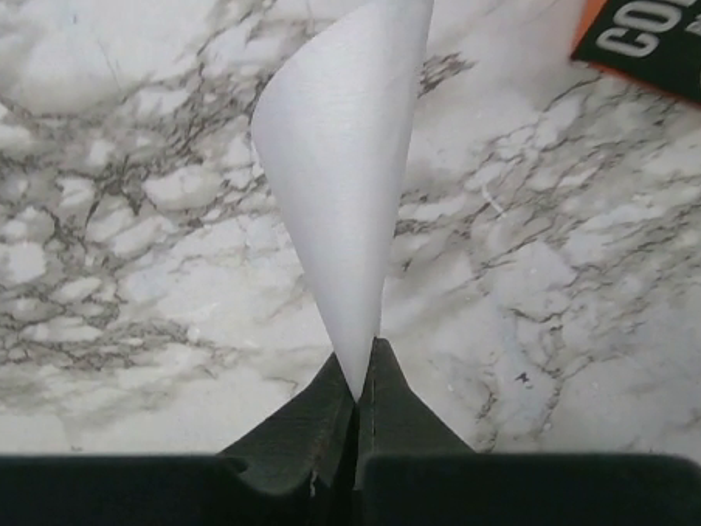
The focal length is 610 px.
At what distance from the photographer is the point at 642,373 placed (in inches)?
12.14

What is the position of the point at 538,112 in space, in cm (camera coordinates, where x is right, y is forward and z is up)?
(10.1, 32.2, 8.1)

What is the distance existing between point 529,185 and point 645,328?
98 mm

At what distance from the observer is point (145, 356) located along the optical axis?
1.053ft

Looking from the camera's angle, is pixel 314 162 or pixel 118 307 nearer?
pixel 314 162

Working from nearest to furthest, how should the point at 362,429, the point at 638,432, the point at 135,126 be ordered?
1. the point at 362,429
2. the point at 638,432
3. the point at 135,126

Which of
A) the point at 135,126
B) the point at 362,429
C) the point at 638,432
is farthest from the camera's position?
the point at 135,126

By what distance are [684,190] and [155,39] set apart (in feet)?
0.970

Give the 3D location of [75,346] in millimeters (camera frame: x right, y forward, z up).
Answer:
(-142, 323, -43)

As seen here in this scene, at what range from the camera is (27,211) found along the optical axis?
330mm

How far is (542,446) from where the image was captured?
12.12 inches

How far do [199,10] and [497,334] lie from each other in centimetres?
23.5

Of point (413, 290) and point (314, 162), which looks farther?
point (413, 290)

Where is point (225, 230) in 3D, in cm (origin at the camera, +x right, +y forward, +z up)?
(-6.5, 32.4, 1.7)

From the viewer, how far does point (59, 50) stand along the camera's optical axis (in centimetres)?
33.6

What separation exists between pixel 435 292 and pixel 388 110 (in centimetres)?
21.1

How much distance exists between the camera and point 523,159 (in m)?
0.320

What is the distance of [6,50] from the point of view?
0.338 metres

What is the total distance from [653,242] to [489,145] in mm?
102

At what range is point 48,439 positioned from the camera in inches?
12.60

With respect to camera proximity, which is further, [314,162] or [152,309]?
[152,309]

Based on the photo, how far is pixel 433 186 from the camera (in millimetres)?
321

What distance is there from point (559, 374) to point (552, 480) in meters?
0.299
